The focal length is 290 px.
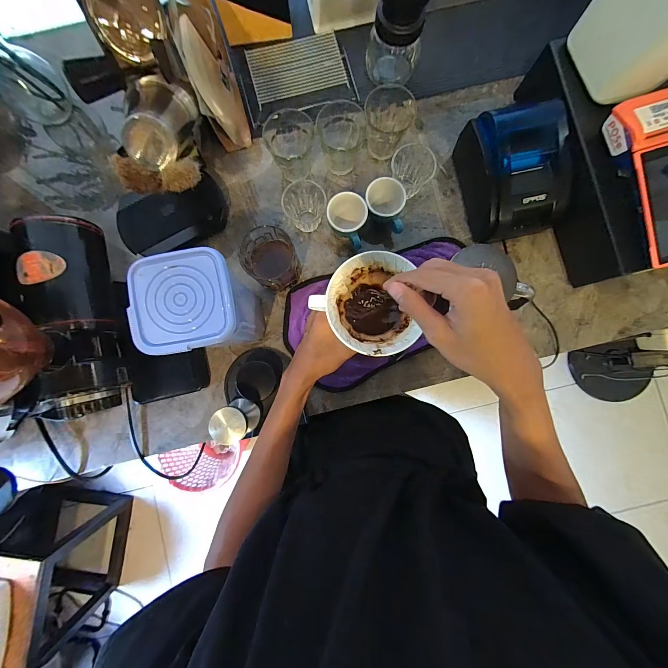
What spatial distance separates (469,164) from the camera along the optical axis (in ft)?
1.558

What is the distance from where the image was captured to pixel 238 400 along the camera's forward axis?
0.491 m

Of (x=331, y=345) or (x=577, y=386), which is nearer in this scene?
(x=331, y=345)

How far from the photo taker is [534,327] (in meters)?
0.505

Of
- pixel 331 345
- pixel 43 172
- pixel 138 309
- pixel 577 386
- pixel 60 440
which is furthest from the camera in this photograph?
pixel 577 386

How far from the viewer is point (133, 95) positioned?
15.33 inches

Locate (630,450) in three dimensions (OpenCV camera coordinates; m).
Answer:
(1.426, 0.560, 1.414)

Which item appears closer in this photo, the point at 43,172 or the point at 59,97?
the point at 59,97

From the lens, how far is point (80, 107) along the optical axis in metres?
0.547

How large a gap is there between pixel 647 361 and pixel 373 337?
58.4cm

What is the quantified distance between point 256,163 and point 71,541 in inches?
54.19

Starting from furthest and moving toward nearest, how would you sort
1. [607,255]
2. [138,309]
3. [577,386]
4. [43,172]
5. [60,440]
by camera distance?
1. [577,386]
2. [43,172]
3. [60,440]
4. [607,255]
5. [138,309]

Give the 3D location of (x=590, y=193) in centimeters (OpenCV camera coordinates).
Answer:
(38.2, -20.8, 43.8)

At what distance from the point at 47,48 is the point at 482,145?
791mm

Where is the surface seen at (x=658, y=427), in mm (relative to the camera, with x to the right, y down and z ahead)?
(1559, 450, 1412)

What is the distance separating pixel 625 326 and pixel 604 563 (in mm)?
443

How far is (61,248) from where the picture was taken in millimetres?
318

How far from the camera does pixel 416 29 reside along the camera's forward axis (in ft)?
1.442

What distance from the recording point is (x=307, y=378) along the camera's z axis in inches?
15.41

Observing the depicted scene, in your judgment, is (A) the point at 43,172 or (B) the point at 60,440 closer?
(B) the point at 60,440

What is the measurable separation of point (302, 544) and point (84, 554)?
1.721 m

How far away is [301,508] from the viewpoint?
0.313 m

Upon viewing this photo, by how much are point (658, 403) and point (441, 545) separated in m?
1.794
